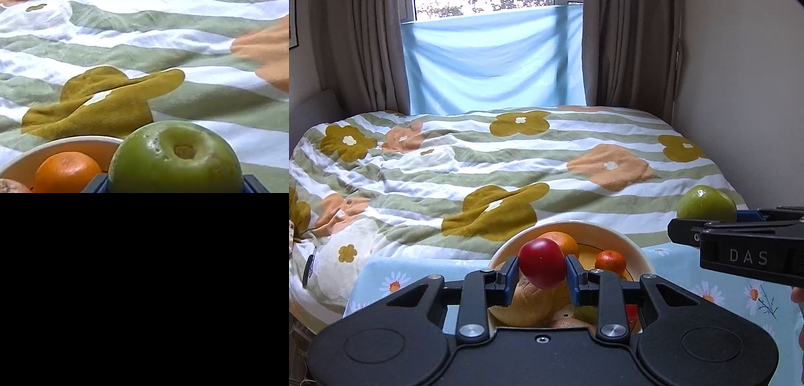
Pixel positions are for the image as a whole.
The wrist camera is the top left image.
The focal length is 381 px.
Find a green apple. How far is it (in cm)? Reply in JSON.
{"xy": [175, 184], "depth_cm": 11.7}
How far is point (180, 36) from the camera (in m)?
0.822
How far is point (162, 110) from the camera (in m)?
0.639
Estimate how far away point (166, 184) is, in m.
0.117
